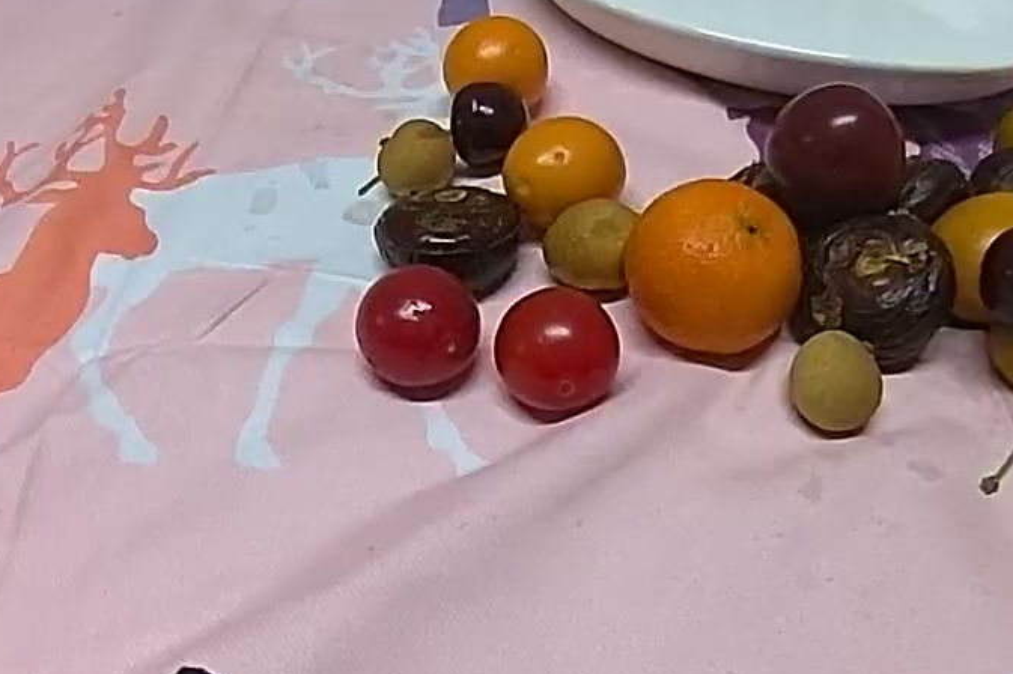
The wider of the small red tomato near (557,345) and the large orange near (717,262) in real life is the large orange.
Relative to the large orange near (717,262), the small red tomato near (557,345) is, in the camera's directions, 38 millimetres left, 21 millimetres down and 5 millimetres back.
